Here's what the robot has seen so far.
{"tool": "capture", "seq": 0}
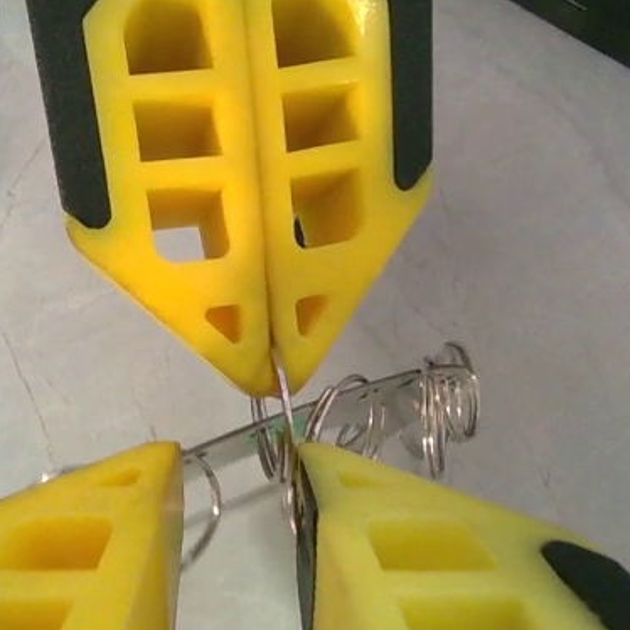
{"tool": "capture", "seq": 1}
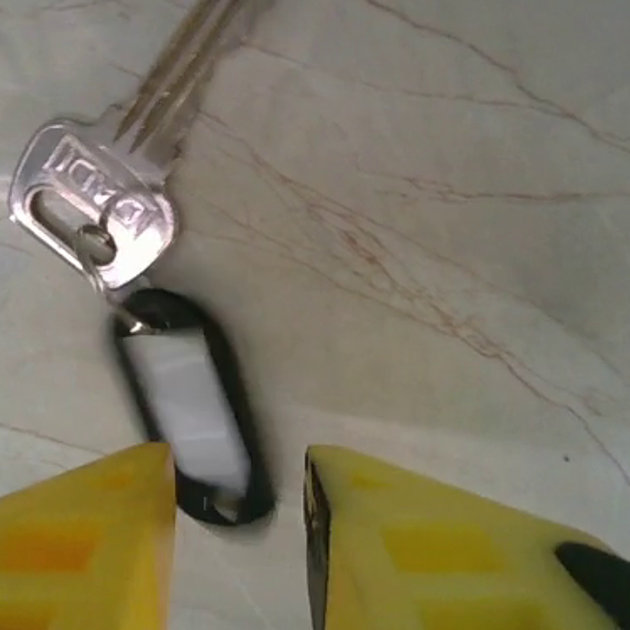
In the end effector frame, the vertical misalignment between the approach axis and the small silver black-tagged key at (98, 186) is 36 millimetres up.
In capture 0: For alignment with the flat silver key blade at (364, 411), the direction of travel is right.
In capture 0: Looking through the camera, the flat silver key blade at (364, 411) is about 274 millimetres away.
